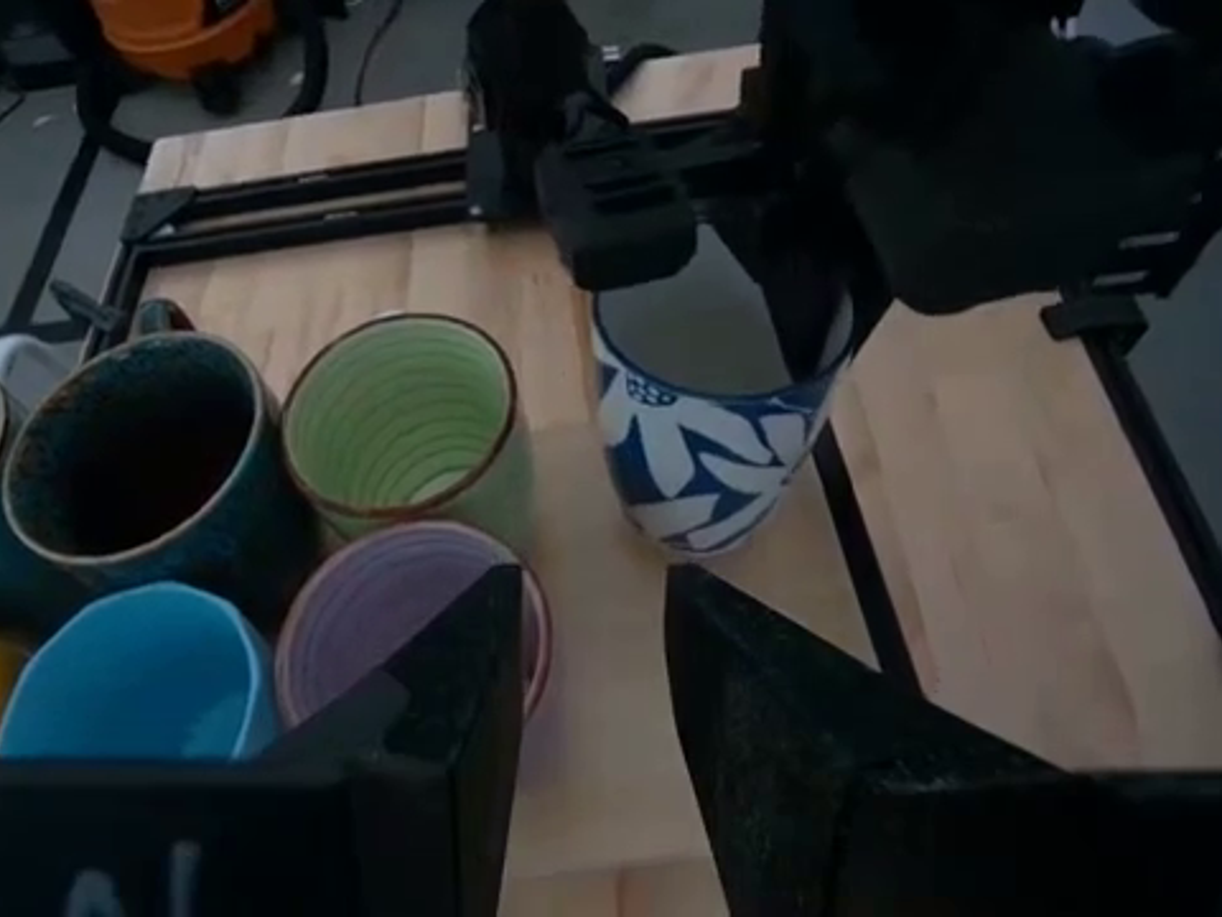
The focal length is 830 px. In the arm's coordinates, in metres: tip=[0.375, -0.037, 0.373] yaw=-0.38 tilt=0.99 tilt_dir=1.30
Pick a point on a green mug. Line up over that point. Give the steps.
Green mug: at (403, 421)
Spot straight below the gripper: below the picture
Gap right in the picture ≈ -0.086 m
Gap up in the picture ≈ 0.158 m
Picture right, in the arm's axes = (cos(yaw), sin(yaw)) = (cos(-0.38), sin(-0.38)) = (0.929, -0.371)
Picture up, in the arm's axes = (-sin(yaw), cos(yaw)) = (0.371, 0.929)
Move = gap right * picture right + gap up * picture up = -0.086 * (0.929, -0.371) + 0.158 * (0.371, 0.929) = (-0.021, 0.179) m
Target = tip + move = (0.375, -0.037) + (-0.021, 0.179) = (0.354, 0.142) m
Distance to move = sqrt((-0.021)^2 + 0.179^2) = 0.180 m
Lined up to begin with (within 0.02 m)? 0.180 >= 0.02, so no
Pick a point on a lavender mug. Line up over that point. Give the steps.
Lavender mug: at (395, 612)
Spot straight below the gripper: below the picture
Gap right in the picture ≈ -0.084 m
Gap up in the picture ≈ 0.080 m
Picture right, in the arm's axes = (cos(yaw), sin(yaw)) = (cos(-0.38), sin(-0.38)) = (0.929, -0.371)
Picture up, in the arm's axes = (-sin(yaw), cos(yaw)) = (0.371, 0.929)
Move = gap right * picture right + gap up * picture up = -0.084 * (0.929, -0.371) + 0.080 * (0.371, 0.929) = (-0.048, 0.105) m
Target = tip + move = (0.375, -0.037) + (-0.048, 0.105) = (0.327, 0.068) m
Distance to move = sqrt((-0.048)^2 + 0.105^2) = 0.115 m
Lined up to begin with (within 0.02 m)? 0.115 >= 0.02, so no
